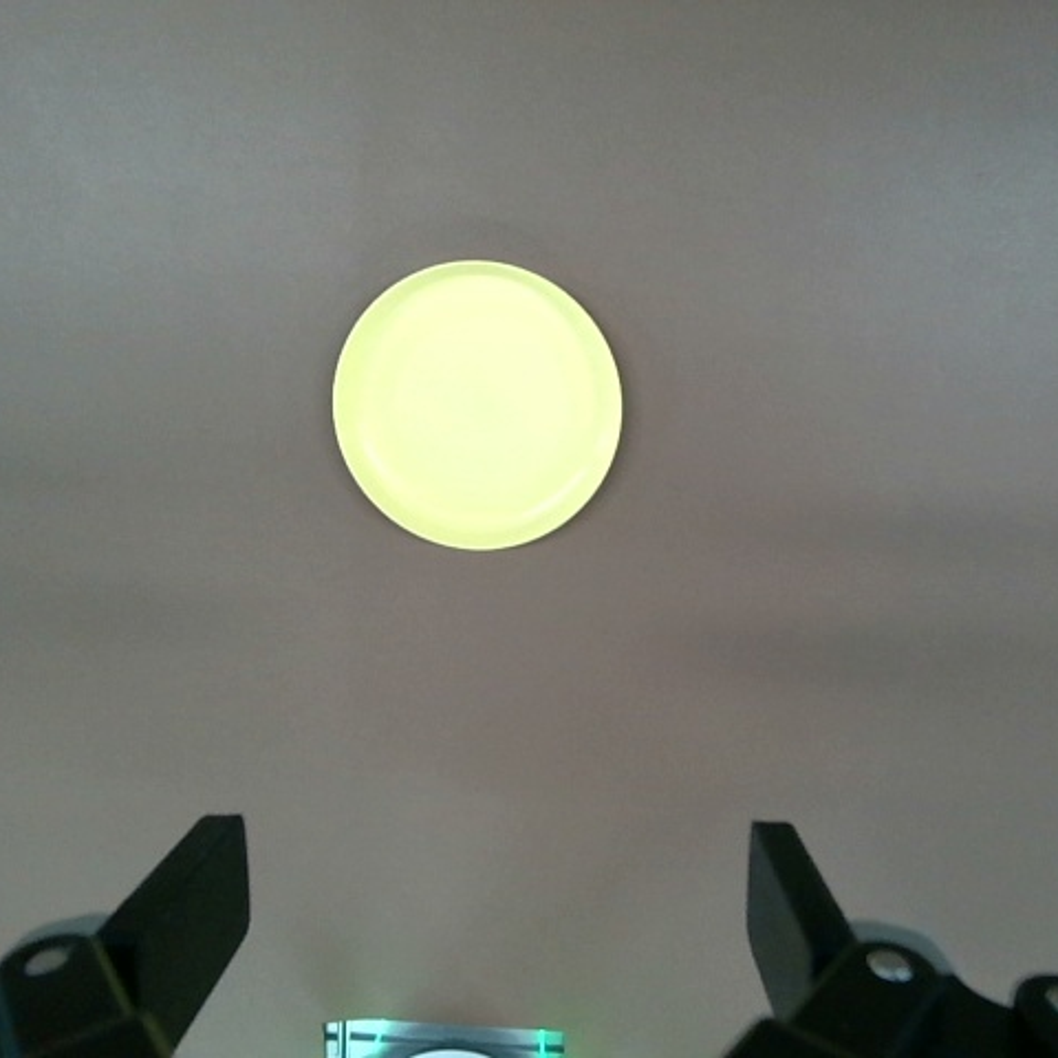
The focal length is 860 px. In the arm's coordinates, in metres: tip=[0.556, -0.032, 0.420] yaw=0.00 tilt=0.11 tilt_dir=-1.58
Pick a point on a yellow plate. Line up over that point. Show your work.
Yellow plate: at (477, 386)
Spot straight below the gripper: (540, 479)
Gap right in the image ≈ -0.040 m
Gap up in the image ≈ 0.061 m
Image right, in the arm's axes = (cos(yaw), sin(yaw)) = (cos(0.00), sin(0.00)) = (1.000, 0.000)
Image up, in the arm's axes = (-sin(yaw), cos(yaw)) = (0.000, 1.000)
Move = gap right × image right + gap up × image up = -0.040 × (1.000, 0.000) + 0.061 × (0.000, 1.000) = (-0.040, 0.061) m
Target = tip + move = (0.556, -0.032) + (-0.040, 0.061) = (0.516, 0.029) m
Length of the move = √((-0.040)² + 0.061²) = 0.073 m
Already lined up (within 0.02 m)? 0.073 ≥ 0.02, so no
